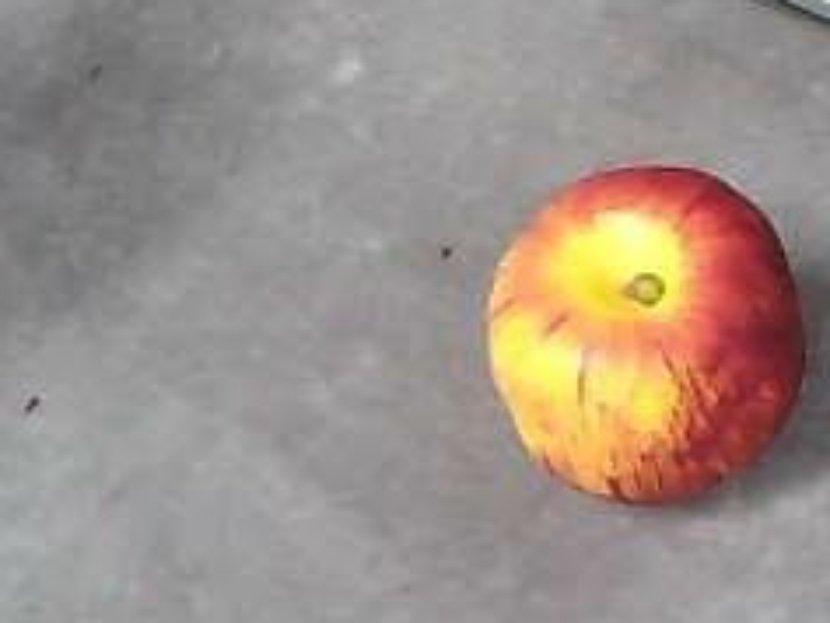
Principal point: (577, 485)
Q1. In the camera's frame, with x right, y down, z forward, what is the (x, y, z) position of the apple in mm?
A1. 15, -32, 337

